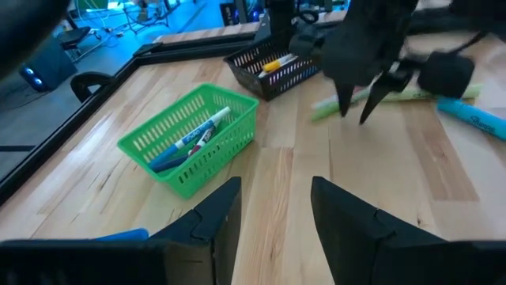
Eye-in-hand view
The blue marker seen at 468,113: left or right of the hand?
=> Right
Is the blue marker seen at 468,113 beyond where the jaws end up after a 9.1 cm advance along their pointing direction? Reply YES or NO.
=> YES
